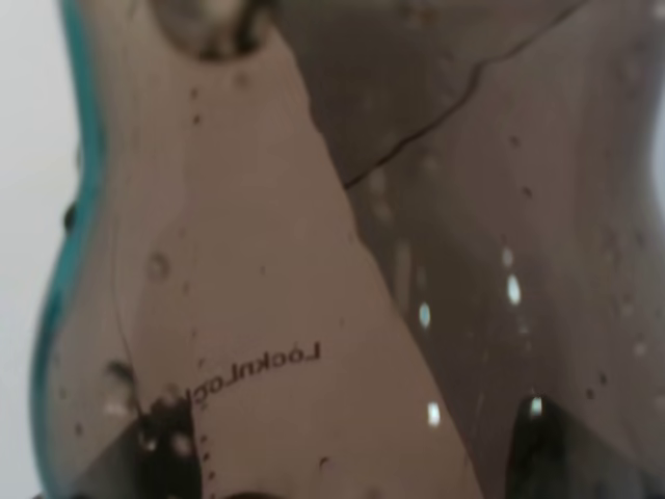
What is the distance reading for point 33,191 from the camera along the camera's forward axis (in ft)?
0.805

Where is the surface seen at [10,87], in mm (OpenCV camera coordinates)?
(-129, -65, 254)

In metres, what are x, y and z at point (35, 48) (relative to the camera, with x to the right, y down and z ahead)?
(-0.125, -0.085, 0.268)

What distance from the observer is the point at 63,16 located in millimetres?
279

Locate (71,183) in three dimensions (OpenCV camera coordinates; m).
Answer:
(-0.106, -0.027, 0.257)

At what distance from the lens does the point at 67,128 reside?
0.266 meters

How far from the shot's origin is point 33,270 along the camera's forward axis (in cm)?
23.4

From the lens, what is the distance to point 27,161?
0.248 meters

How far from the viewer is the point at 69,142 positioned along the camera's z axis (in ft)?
0.866

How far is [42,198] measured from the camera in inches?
9.72

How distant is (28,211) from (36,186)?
12mm

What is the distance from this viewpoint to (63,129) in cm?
26.4

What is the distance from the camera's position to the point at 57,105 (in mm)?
266
